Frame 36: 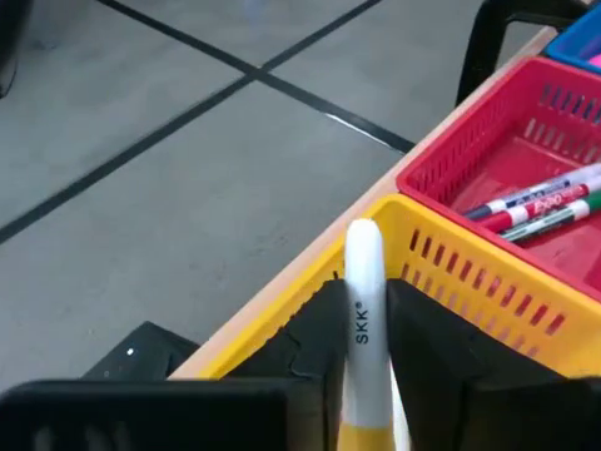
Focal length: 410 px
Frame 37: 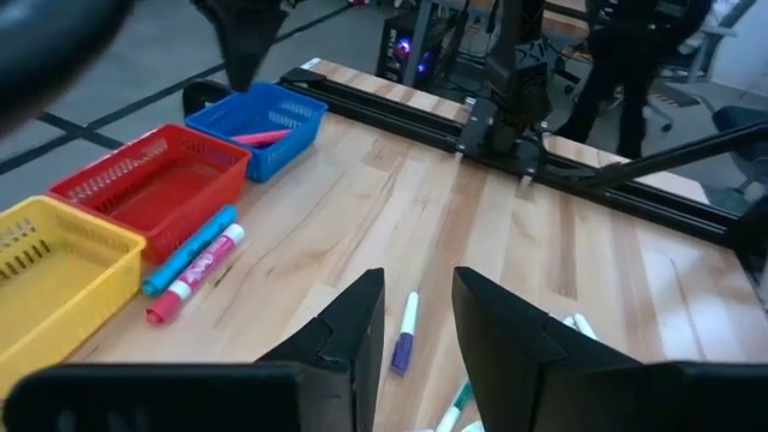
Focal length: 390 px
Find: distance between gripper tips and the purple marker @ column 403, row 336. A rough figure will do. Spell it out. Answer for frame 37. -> Two hundred fifty millimetres
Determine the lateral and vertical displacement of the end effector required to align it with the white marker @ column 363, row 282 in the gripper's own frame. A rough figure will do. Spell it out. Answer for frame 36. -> Two millimetres left and eight millimetres up
